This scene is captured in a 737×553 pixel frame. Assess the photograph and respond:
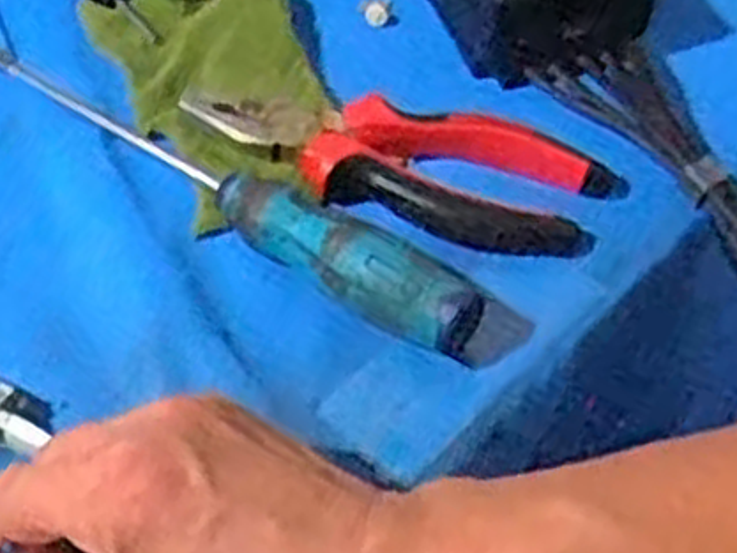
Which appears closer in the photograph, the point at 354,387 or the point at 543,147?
the point at 354,387

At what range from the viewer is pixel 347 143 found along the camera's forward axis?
487mm

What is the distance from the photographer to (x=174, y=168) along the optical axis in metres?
0.49

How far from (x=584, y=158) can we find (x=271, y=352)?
5.81 inches

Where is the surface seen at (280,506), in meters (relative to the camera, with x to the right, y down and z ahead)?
(-0.024, 0.061, 0.344)

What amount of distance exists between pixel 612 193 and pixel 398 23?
0.424ft

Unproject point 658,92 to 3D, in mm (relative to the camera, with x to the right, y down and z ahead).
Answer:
(117, -74, 525)

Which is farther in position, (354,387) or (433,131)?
(433,131)

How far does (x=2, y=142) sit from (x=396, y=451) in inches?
8.09

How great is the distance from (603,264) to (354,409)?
0.11 m

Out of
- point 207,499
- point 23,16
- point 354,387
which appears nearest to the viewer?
point 207,499

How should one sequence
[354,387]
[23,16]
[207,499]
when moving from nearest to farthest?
[207,499] → [354,387] → [23,16]

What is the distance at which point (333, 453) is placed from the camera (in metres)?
0.43

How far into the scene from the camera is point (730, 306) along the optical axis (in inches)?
18.87

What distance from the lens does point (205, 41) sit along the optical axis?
53.1 cm

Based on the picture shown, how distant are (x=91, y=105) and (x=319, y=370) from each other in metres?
0.16

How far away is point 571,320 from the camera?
468 mm

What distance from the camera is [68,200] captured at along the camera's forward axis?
1.611 feet

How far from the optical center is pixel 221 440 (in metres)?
0.35

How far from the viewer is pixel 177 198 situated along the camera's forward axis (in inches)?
19.24

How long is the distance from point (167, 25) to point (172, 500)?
0.916 feet

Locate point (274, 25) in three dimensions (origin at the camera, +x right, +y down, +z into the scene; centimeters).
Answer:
(-3.9, -10.5, 53.8)

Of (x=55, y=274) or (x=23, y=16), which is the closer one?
(x=55, y=274)
